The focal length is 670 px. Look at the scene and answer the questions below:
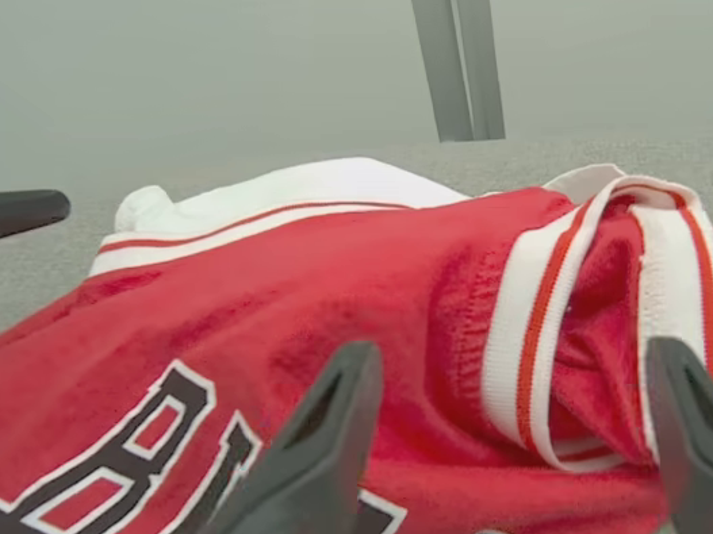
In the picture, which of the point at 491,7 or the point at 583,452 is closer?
the point at 583,452

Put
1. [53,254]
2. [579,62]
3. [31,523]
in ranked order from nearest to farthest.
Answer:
[31,523], [53,254], [579,62]

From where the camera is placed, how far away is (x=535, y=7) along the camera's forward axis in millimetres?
630

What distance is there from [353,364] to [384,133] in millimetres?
682

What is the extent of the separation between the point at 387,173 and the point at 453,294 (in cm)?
12.2

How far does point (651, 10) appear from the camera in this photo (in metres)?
0.596

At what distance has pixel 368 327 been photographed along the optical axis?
15.4cm

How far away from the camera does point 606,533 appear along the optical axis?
5.97 inches

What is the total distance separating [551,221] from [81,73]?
782mm

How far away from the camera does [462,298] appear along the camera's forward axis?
15.7cm

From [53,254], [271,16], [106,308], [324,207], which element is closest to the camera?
[106,308]

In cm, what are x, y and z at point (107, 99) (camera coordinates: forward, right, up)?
(85.3, -28.3, 19.3)

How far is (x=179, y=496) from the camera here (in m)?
0.167

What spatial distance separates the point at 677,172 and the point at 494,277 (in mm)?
199

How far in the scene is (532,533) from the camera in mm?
152

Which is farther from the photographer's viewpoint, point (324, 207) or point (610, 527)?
point (324, 207)

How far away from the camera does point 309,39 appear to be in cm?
73.3

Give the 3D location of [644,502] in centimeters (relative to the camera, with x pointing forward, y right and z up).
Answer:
(15.1, 7.0, -5.8)

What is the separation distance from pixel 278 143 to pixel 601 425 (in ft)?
2.303

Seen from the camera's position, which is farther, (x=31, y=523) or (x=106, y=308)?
(x=106, y=308)

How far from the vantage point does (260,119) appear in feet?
2.639

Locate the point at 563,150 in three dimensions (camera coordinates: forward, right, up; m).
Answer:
(0.364, 0.115, 0.065)

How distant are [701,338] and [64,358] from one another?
6.86 inches
